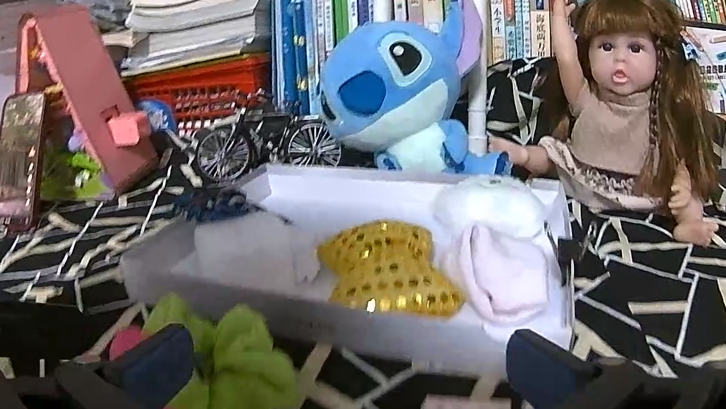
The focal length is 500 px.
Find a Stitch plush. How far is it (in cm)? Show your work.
Location: (392, 80)
Endpoints: (392, 21), (422, 171)
Apparent size = √((422 - 392)² + (171 - 21)²) = 153 px
Actual size ≈ 14.8 cm
Distance from the camera = focal length × actual size / apparent size = 500 × 14.8 / 153 = 48.4 cm
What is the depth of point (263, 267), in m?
0.33
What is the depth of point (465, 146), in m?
0.47
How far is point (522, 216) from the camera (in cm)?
37.7
